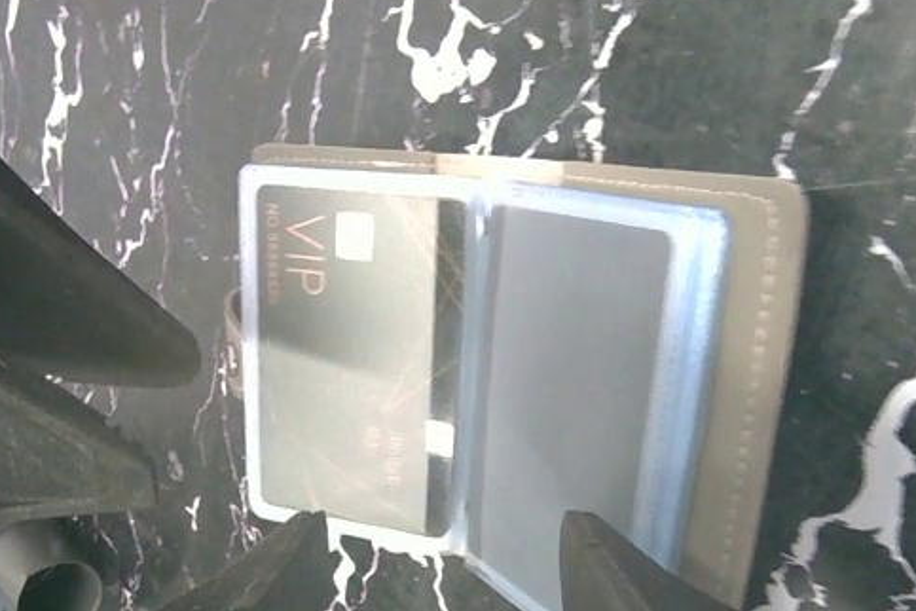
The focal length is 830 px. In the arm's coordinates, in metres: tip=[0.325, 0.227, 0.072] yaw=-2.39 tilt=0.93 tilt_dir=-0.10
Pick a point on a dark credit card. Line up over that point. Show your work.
Dark credit card: pixel (359, 251)
Going straight down, the gripper lands at: (555, 482)
Offset right in the picture ≈ -0.055 m
Offset up in the picture ≈ 0.048 m
Picture right, in the arm's axes = (cos(yaw), sin(yaw)) = (cos(-2.39), sin(-2.39)) = (-0.731, -0.683)
Picture up, in the arm's axes = (-sin(yaw), cos(yaw)) = (0.683, -0.731)
Move = offset right × picture right + offset up × picture up = -0.055 × (-0.731, -0.683) + 0.048 × (0.683, -0.731) = (0.073, 0.002) m
Goal = tip + move = (0.325, 0.227) + (0.073, 0.002) = (0.398, 0.229) m
Distance to move = √(0.073² + 0.002²) = 0.073 m
Lined up to begin with (within 0.02 m)? 0.073 ≥ 0.02, so no
